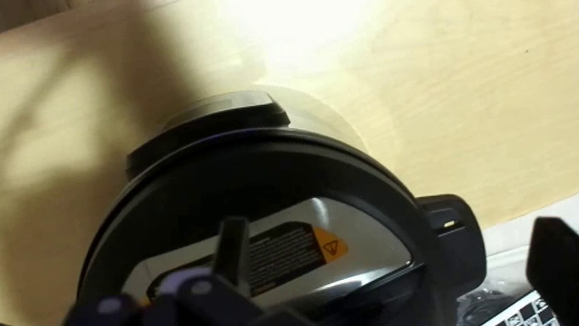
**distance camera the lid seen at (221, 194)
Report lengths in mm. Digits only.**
315

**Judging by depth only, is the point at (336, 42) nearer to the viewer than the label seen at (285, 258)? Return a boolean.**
False

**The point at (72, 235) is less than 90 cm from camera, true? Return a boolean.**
True

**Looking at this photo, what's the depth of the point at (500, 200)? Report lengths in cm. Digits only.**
63

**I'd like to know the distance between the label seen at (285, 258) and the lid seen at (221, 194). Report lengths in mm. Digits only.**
57

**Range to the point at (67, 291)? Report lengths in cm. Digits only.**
59

